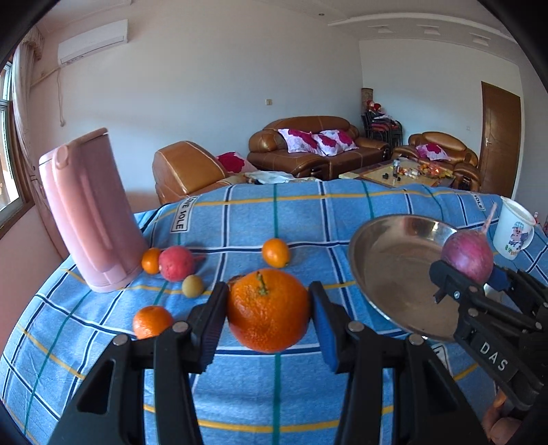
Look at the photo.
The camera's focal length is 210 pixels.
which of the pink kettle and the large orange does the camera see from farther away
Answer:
pink kettle
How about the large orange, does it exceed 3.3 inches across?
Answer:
no
